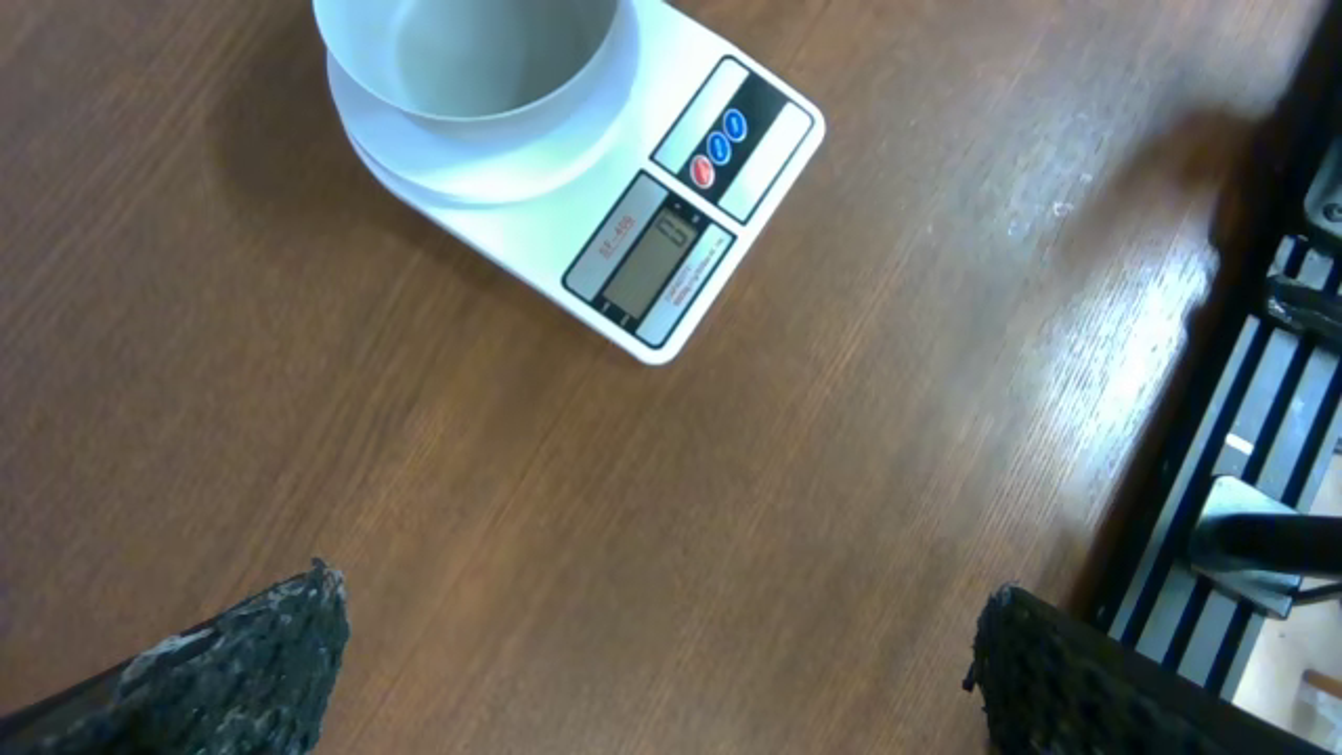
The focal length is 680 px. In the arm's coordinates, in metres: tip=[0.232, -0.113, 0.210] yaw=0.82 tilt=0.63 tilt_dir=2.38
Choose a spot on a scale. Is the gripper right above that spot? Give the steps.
Scale: pixel (613, 191)
Spot straight below the gripper: (667, 537)
Gap right in the picture ≈ -0.026 m
Gap up in the picture ≈ 0.157 m
Picture right, in the arm's axes = (cos(yaw), sin(yaw)) = (cos(0.82), sin(0.82)) = (0.682, 0.731)
Picture up, in the arm's axes = (-sin(yaw), cos(yaw)) = (-0.731, 0.682)
Move = gap right × picture right + gap up × picture up = -0.026 × (0.682, 0.731) + 0.157 × (-0.731, 0.682) = (-0.132, 0.088) m
Goal = tip + move = (0.232, -0.113) + (-0.132, 0.088) = (0.100, -0.025) m
Distance to move = √((-0.132)² + 0.088²) = 0.159 m
Lined up (within 0.02 m)? 0.159 ≥ 0.02, so no
